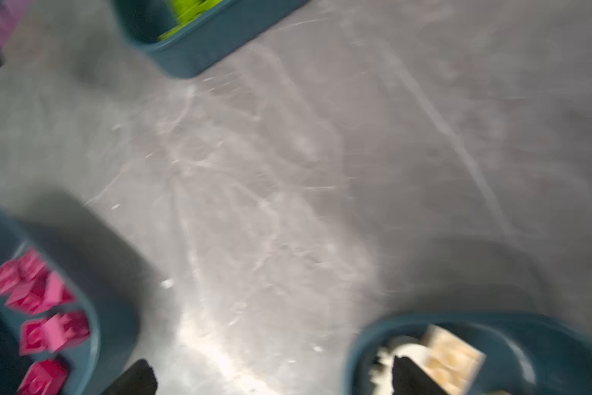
The off-center distance of the dark teal bin @ (x=237, y=20) from the gripper centerline is 0.033 metres left.
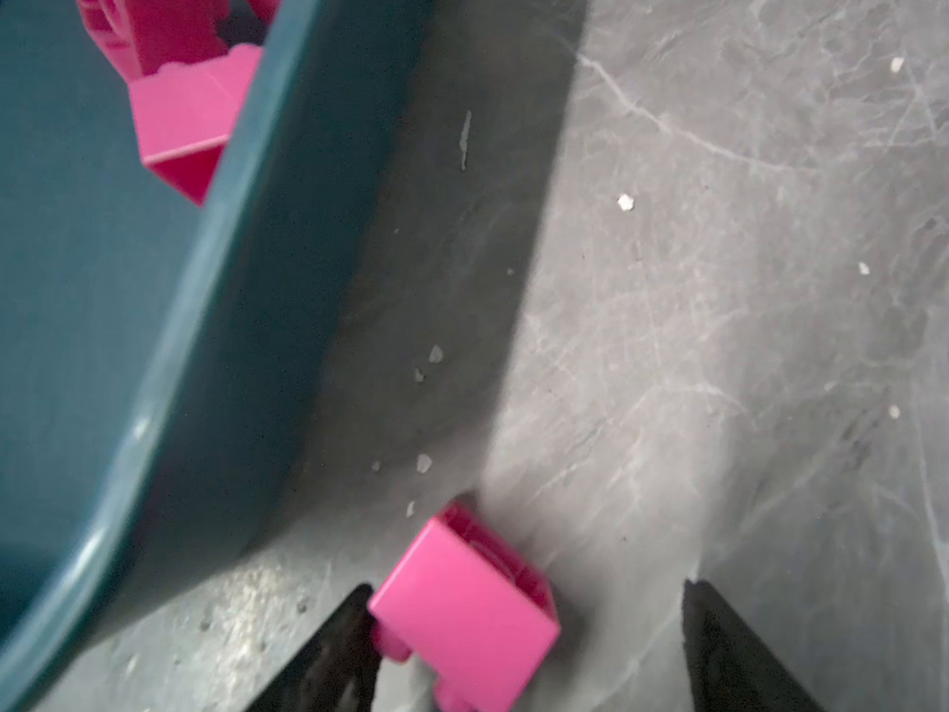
The off-center distance of the glossy studded pink brick @ (x=463, y=603) from the gripper centerline is 0.011 metres left.
